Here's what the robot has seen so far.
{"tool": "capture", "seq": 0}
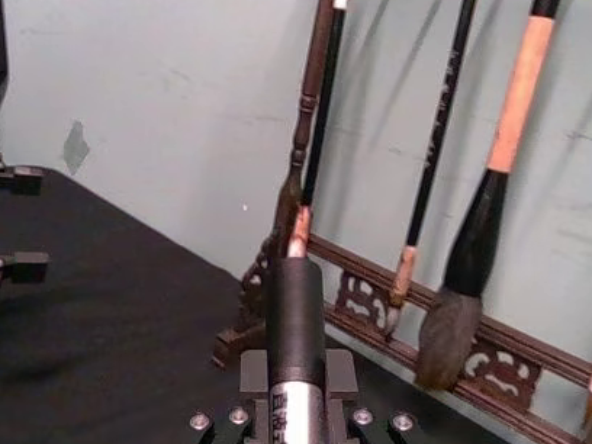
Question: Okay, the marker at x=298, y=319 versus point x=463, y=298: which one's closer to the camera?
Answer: The marker at x=298, y=319.

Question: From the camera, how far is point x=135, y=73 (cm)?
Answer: About 64.4 cm.

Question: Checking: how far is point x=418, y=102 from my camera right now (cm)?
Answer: About 41.6 cm.

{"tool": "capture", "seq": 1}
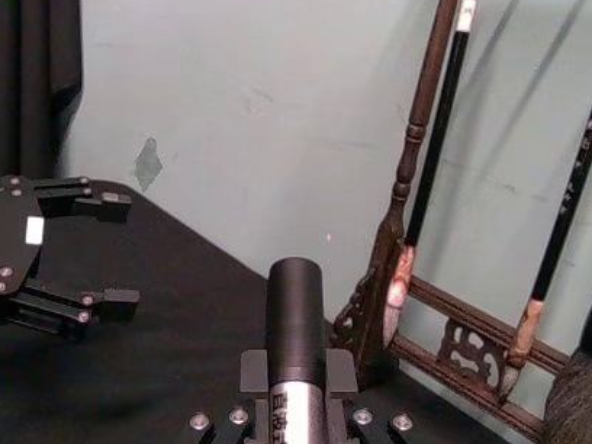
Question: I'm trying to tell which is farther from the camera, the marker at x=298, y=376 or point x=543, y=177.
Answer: Point x=543, y=177.

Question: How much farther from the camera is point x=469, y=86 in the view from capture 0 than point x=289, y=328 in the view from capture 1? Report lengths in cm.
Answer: 22.9 cm.

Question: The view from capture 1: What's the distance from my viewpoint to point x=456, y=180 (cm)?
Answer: About 42.5 cm.

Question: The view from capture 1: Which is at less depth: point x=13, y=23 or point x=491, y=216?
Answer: Point x=491, y=216.

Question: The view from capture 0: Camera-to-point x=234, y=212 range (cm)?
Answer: About 56.6 cm.

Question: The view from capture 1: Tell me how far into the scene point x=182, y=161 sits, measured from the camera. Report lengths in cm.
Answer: About 69.3 cm.

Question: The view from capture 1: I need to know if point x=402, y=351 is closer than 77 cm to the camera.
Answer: Yep.

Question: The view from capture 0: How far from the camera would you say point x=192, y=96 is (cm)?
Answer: About 58.3 cm.

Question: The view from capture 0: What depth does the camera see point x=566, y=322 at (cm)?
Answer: About 37.4 cm.

